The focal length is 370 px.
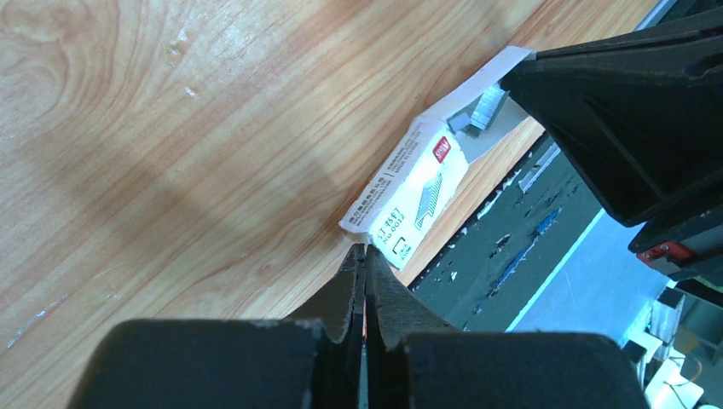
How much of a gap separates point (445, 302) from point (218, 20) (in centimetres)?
17.9

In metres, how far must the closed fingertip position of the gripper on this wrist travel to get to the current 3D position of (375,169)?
0.034

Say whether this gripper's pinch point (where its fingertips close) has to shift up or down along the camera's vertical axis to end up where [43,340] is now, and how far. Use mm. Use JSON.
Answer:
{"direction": "down", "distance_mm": 20}

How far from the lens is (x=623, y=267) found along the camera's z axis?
39.9 centimetres

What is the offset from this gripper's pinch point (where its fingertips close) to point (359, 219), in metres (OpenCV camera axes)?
(-0.002, -0.013, -0.005)

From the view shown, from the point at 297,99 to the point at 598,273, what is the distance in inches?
13.87

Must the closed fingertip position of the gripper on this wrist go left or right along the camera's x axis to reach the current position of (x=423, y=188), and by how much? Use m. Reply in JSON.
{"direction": "right", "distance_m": 0.024}

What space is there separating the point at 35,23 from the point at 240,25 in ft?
0.148

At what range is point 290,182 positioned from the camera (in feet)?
0.429

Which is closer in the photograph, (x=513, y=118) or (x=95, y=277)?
(x=95, y=277)

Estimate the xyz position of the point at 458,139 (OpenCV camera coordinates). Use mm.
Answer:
(38, -29, 155)

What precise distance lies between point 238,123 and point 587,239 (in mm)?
298

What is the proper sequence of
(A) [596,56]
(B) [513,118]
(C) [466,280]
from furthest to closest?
(C) [466,280], (B) [513,118], (A) [596,56]

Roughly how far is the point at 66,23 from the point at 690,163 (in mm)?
181

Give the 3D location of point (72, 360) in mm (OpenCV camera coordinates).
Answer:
(-89, 46, 110)

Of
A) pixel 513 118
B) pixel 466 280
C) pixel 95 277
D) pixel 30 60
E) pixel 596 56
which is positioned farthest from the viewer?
pixel 466 280

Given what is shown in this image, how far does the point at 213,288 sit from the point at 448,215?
0.117 metres

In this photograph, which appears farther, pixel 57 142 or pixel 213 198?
pixel 213 198

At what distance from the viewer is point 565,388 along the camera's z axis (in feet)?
0.101

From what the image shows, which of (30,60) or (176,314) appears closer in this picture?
(30,60)

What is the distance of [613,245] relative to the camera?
0.350 m

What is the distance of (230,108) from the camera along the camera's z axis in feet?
0.361

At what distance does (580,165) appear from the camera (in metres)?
0.150

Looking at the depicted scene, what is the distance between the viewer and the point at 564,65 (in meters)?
0.136

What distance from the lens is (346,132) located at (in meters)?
0.137

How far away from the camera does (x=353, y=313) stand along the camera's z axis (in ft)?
0.268

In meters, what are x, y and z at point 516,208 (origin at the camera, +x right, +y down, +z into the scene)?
(0.090, 0.000, 0.224)
